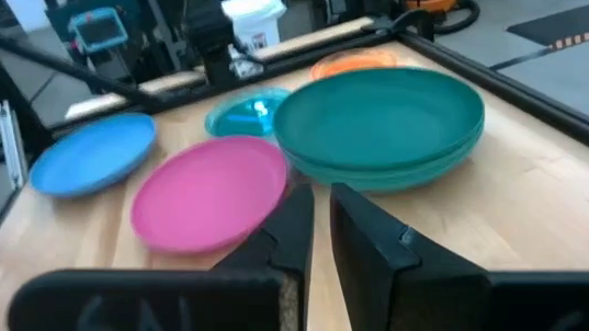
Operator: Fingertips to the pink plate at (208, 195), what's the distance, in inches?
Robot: 13.9
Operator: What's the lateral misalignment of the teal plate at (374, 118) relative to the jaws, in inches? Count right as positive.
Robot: 4.5
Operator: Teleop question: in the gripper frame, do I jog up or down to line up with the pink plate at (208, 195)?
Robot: down
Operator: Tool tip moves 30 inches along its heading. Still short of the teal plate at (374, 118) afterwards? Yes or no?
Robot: no
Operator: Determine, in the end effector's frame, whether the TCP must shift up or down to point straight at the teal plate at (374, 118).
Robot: down
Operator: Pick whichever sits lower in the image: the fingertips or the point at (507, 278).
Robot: the point at (507, 278)
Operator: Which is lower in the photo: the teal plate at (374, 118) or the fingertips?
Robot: the fingertips
